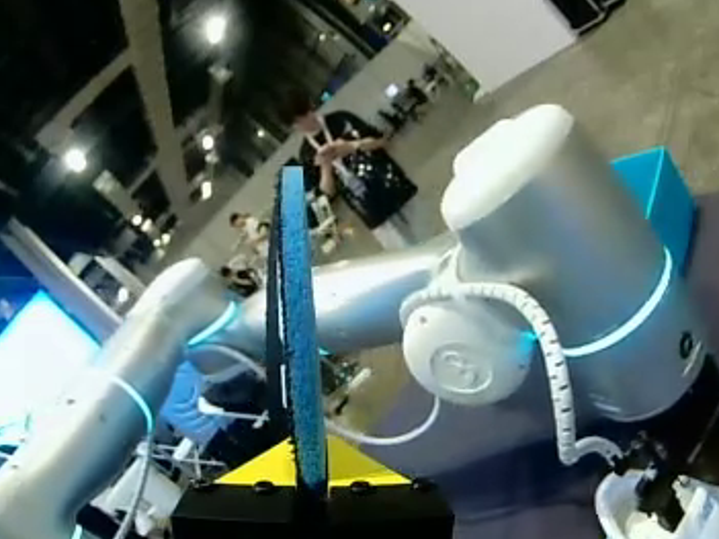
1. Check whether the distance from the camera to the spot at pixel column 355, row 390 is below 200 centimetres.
no
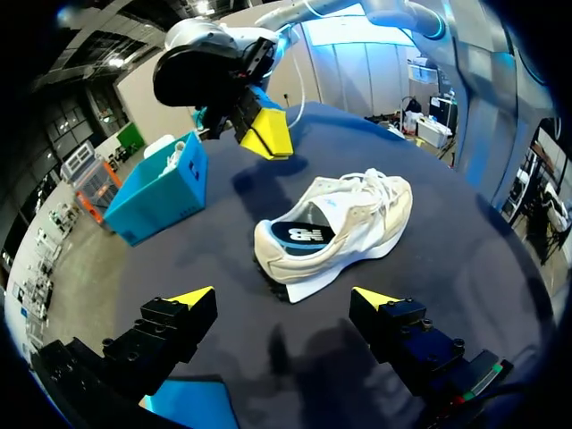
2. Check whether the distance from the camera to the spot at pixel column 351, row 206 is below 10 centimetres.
no
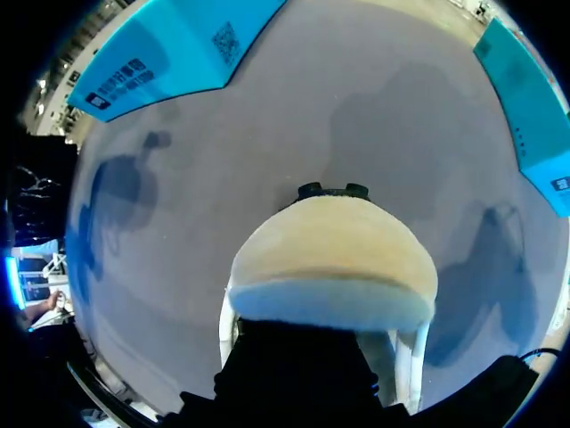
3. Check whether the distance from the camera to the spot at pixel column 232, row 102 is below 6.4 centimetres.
no
